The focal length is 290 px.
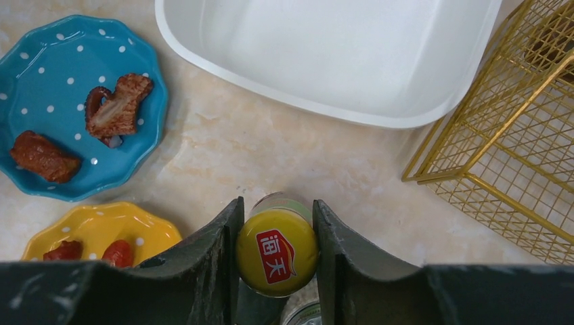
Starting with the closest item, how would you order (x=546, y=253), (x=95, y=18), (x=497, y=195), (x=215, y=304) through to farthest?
(x=215, y=304) < (x=497, y=195) < (x=546, y=253) < (x=95, y=18)

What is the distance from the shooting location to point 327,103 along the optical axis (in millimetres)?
309

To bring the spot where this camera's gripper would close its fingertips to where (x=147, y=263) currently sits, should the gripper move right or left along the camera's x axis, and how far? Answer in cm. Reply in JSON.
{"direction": "left", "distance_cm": 3.1}

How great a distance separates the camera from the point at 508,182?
0.290 meters

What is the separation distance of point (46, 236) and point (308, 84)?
30.5 cm

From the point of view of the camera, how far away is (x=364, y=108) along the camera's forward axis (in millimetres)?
307

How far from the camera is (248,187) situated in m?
0.305

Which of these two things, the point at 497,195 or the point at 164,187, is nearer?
the point at 497,195

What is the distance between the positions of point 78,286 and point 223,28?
13.21 inches

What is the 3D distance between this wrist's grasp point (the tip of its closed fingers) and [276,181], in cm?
15.6

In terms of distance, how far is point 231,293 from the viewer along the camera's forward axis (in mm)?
101

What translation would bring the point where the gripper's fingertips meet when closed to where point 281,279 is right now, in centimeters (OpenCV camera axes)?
(0.2, 2.3, -3.9)

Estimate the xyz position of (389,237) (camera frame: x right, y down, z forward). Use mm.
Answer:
(103, 73, 292)

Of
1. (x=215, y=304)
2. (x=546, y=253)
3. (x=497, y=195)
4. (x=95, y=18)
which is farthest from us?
(x=95, y=18)

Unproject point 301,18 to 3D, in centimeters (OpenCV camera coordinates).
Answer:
(1.6, -16.2, 32.4)

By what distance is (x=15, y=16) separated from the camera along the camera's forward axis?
341mm

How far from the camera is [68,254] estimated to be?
0.919ft

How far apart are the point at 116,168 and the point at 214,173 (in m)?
0.102

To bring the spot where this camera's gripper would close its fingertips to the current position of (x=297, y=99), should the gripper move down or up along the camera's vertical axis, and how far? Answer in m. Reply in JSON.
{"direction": "up", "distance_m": 0.072}

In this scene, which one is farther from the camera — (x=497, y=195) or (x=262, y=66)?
(x=262, y=66)

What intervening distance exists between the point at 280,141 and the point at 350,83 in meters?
0.097

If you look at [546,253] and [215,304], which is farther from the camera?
[546,253]

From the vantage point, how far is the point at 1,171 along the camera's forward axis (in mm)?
293

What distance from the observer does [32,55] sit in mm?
320

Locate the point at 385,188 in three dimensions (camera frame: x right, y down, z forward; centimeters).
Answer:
(10.0, 2.5, 29.9)

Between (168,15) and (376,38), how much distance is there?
0.210 meters

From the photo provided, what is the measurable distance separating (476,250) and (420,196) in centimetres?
7.4
